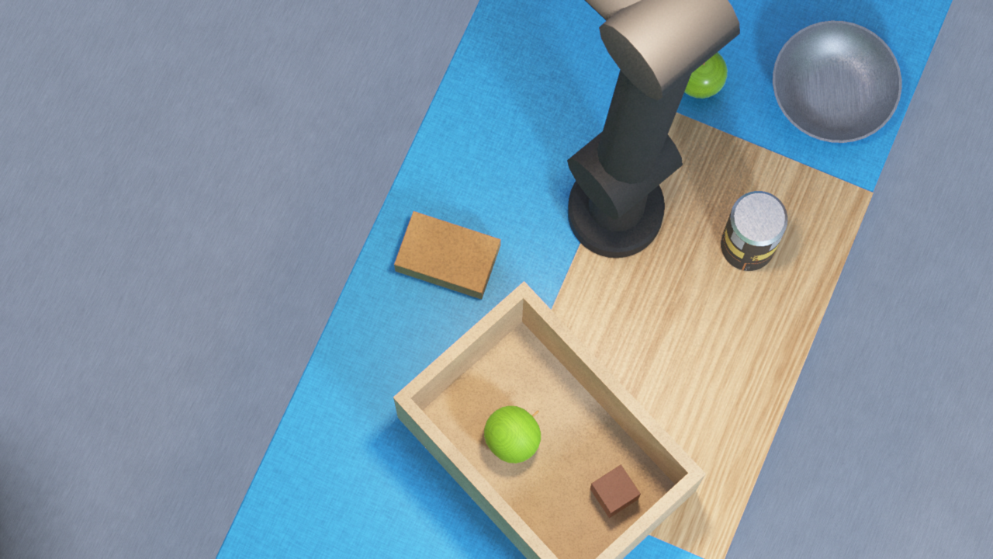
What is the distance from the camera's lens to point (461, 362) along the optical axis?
2.53 m

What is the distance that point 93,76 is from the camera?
3566 millimetres

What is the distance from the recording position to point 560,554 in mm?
2544

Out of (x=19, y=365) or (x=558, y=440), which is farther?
(x=19, y=365)

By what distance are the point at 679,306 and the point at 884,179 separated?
1.01 metres

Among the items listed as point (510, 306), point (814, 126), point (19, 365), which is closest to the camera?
point (510, 306)

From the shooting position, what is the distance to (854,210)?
8.699ft

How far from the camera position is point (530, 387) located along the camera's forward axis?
2.59 metres

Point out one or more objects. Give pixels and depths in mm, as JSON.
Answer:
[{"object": "cube", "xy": [614, 491], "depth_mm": 2521}, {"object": "can", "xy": [753, 230], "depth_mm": 2518}]

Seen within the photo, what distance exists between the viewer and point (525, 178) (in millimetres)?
2663

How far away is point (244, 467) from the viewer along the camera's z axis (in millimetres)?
3406

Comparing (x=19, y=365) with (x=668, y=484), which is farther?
(x=19, y=365)

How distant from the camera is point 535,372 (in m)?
2.60

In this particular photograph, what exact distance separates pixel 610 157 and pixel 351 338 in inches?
17.41

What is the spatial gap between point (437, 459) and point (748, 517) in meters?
0.96

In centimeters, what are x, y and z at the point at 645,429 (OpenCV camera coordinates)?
(16.8, 16.9, 247.1)

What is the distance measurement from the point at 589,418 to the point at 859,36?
577 millimetres

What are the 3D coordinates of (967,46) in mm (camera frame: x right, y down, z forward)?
(768, -380, 3582)
